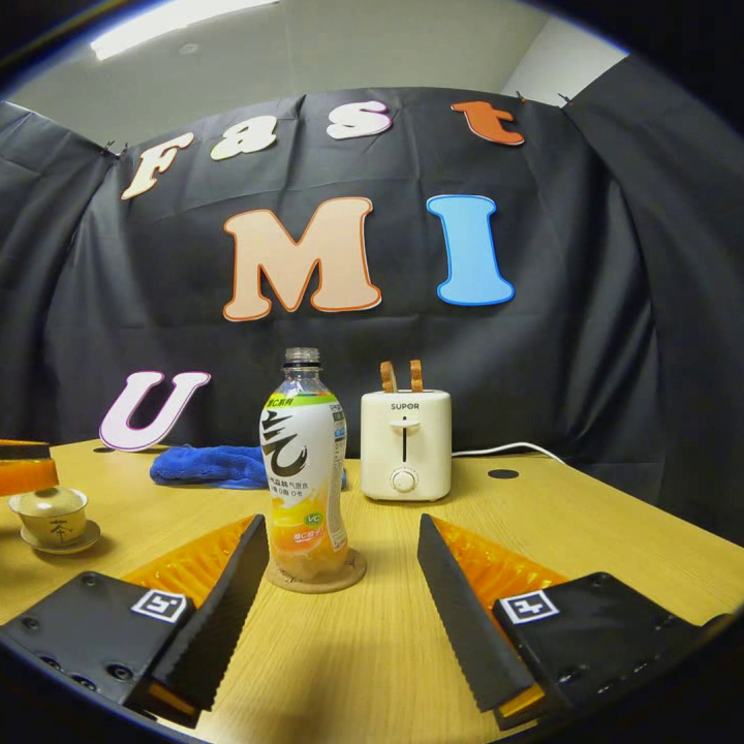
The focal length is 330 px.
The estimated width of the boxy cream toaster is 12.3 cm.
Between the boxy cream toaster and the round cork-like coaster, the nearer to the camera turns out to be the round cork-like coaster.
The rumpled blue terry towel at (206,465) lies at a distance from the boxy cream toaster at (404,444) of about 30.6 cm.
